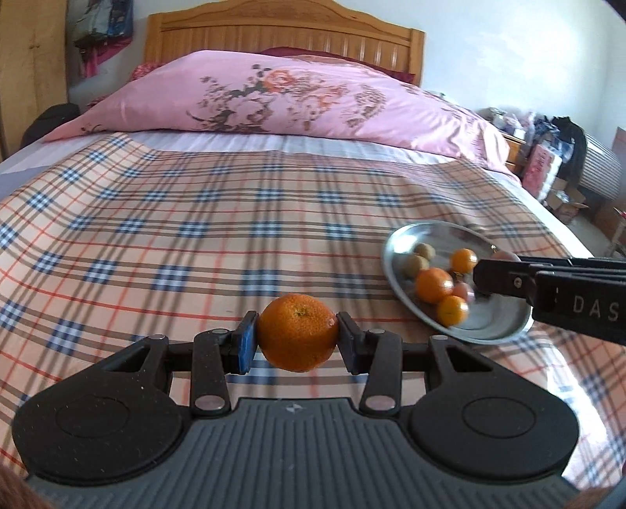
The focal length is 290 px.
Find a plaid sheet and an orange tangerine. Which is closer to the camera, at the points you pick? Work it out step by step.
Plaid sheet: at (176, 242), depth ≈ 35.4 cm
Orange tangerine: at (297, 332), depth ≈ 12.2 cm
Compare the depths: 12.2 < 35.4
Closer to the camera: orange tangerine
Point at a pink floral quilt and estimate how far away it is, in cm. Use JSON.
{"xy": [274, 98], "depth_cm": 74.1}
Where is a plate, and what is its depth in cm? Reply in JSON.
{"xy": [504, 325], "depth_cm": 26.5}
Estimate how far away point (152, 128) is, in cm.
74.5
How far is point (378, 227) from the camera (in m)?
0.408
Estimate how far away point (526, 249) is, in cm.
36.3
